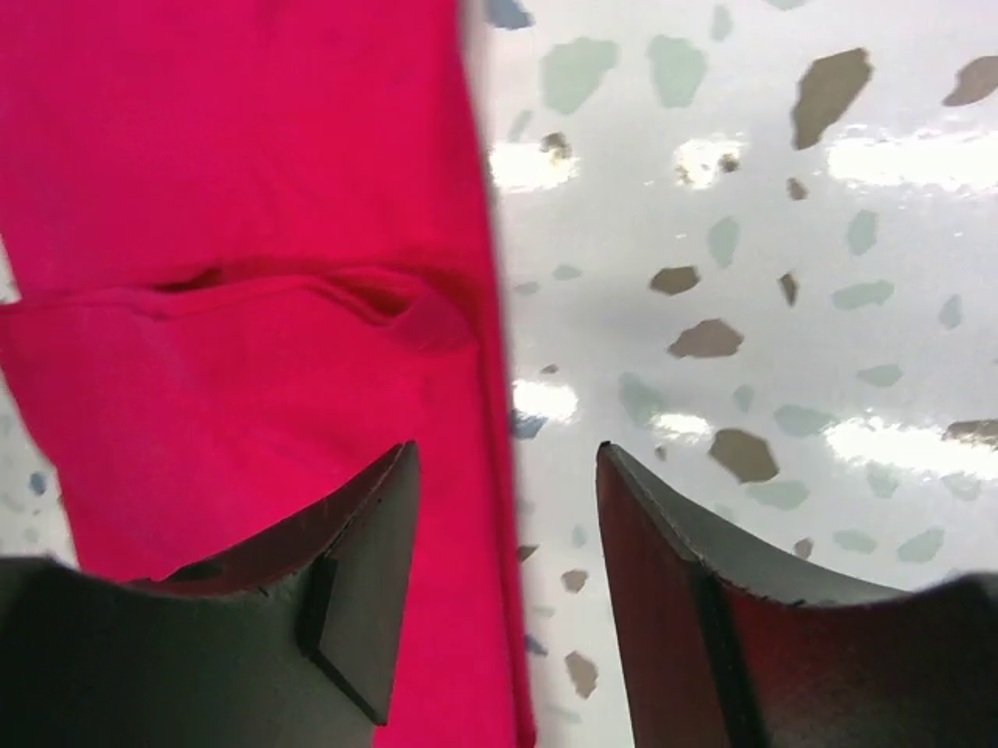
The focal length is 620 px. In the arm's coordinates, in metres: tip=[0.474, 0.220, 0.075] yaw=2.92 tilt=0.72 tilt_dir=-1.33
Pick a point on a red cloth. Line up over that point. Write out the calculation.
Red cloth: pixel (244, 218)
Going straight down, the gripper lands at: (575, 396)
Offset right in the picture ≈ -0.123 m
Offset up in the picture ≈ 0.058 m
Picture right, in the arm's axes = (cos(yaw), sin(yaw)) = (cos(2.92), sin(2.92)) = (-0.976, 0.220)
Picture up, in the arm's axes = (-sin(yaw), cos(yaw)) = (-0.220, -0.976)
Move = offset right · picture right + offset up · picture up = -0.123 · (-0.976, 0.220) + 0.058 · (-0.220, -0.976) = (0.107, -0.084) m
New position = tip + move = (0.474, 0.220) + (0.107, -0.084) = (0.581, 0.136) m
Distance to move = √(0.107² + (-0.084)²) = 0.136 m
Lined up to begin with (within 0.02 m)? 0.136 ≥ 0.02, so no
